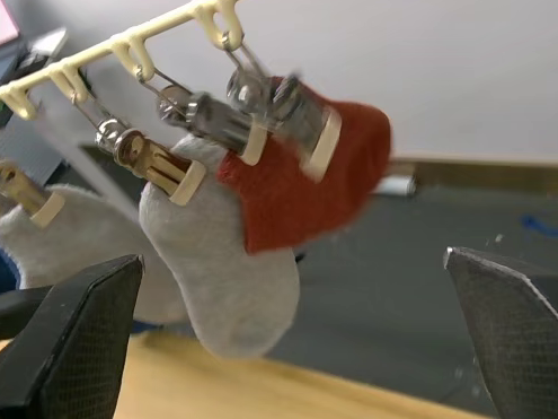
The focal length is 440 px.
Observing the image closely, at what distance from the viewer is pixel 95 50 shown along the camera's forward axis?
6.76 inches

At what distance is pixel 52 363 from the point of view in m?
0.06

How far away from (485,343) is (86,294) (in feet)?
0.26

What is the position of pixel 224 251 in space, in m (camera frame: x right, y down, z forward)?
(-0.030, 0.023, 0.241)

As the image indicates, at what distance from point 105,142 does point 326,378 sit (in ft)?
0.79

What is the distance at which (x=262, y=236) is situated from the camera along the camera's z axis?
236 millimetres

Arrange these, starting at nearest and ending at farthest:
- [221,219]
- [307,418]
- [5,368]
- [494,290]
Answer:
[5,368], [494,290], [221,219], [307,418]

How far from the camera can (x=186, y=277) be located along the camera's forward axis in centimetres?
24.6

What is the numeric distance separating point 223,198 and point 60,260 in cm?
11.3

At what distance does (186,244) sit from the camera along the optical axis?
9.07 inches

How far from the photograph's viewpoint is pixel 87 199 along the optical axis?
26.6 centimetres

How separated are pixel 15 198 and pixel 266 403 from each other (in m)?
0.23

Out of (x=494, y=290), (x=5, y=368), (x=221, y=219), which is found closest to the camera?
(x=5, y=368)

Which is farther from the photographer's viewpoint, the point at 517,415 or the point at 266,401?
the point at 266,401

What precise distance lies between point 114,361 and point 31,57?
1229 millimetres

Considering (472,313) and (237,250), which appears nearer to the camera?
(472,313)

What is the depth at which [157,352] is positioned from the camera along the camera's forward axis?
15.34 inches

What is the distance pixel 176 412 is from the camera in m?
0.35

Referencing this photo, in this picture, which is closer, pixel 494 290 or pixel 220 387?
pixel 494 290

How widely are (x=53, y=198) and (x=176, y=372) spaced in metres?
0.20

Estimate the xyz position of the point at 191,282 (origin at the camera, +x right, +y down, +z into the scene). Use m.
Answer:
(-0.050, 0.042, 0.250)

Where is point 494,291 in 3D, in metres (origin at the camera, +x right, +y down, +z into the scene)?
(0.042, 0.016, 0.087)

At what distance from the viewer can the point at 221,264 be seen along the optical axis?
0.25 m
